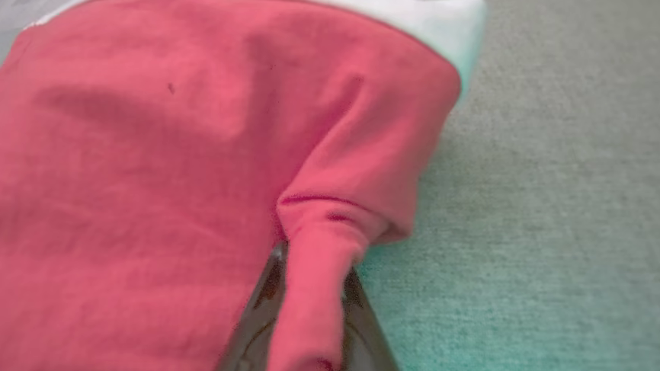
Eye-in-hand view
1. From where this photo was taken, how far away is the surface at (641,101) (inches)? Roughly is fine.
around 5in
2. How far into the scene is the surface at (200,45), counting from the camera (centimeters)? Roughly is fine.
around 11cm
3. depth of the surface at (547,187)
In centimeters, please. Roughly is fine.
around 12cm
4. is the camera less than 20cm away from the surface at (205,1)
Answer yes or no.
yes
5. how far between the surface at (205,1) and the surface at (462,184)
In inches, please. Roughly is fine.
around 4in
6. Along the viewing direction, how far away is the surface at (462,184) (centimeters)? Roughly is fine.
around 12cm
